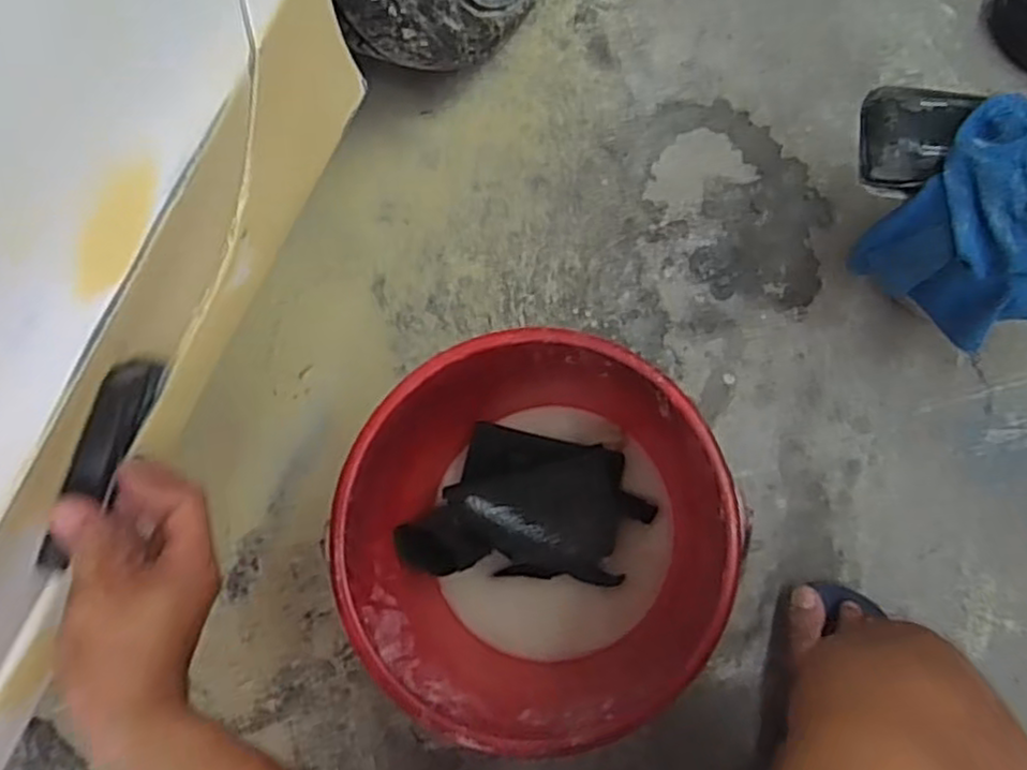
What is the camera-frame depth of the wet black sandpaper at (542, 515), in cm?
62.3
